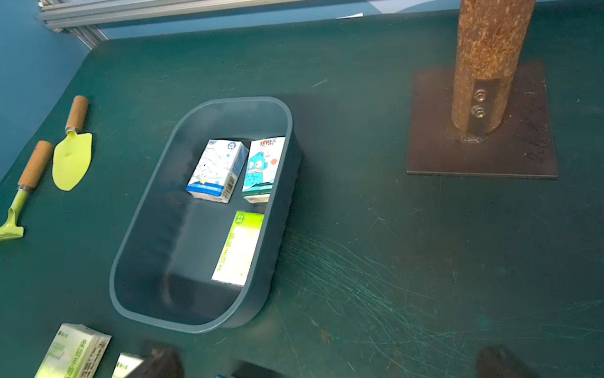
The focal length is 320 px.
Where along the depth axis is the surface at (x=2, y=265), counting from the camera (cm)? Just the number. 50.8
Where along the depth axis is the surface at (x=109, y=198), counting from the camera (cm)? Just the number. 49.8
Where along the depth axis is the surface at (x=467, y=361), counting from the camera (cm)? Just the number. 25.9
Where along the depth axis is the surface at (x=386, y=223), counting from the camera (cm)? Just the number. 33.6
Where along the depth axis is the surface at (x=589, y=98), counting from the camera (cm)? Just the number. 32.3
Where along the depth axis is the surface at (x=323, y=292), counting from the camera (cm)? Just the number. 32.6
